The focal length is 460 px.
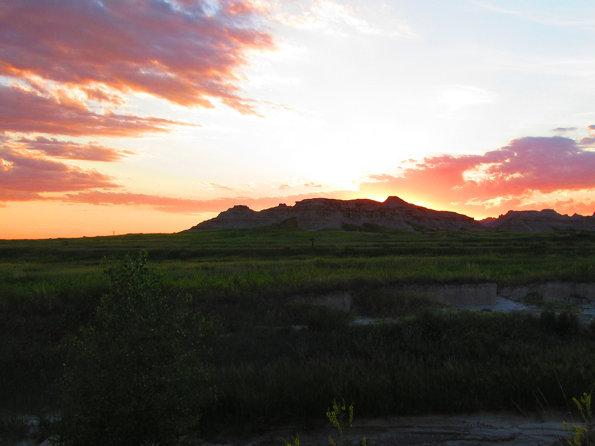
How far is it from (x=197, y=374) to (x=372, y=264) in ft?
75.8

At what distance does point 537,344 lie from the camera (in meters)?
11.0

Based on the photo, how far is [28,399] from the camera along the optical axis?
11.0m

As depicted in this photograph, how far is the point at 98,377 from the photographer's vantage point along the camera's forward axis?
6299mm

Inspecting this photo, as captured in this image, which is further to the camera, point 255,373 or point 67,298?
point 67,298

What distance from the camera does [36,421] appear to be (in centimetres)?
1006

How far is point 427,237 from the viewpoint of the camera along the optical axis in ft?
249

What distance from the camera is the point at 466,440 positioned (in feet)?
24.9

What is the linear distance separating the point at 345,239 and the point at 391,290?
48036 mm

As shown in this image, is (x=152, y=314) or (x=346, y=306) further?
(x=346, y=306)

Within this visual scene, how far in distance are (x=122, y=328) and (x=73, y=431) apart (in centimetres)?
138

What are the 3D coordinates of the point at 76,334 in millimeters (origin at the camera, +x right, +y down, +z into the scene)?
(-6720, 3495, 15227)

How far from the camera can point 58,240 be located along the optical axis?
236ft

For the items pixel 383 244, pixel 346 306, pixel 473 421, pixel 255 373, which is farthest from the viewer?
pixel 383 244

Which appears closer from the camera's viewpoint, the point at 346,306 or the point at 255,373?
the point at 255,373

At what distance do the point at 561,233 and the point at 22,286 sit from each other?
75.2 meters

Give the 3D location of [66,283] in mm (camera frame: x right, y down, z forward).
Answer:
(-9807, 2696, 21353)

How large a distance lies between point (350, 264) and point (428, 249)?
16.1 metres

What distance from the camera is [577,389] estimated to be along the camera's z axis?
830 centimetres

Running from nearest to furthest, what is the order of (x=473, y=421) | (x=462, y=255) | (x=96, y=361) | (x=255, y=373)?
(x=96, y=361) < (x=473, y=421) < (x=255, y=373) < (x=462, y=255)

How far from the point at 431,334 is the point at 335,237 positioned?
196 ft

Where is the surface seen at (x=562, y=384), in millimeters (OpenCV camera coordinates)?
(5277, 3244, 8514)

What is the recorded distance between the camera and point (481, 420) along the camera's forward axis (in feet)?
26.9
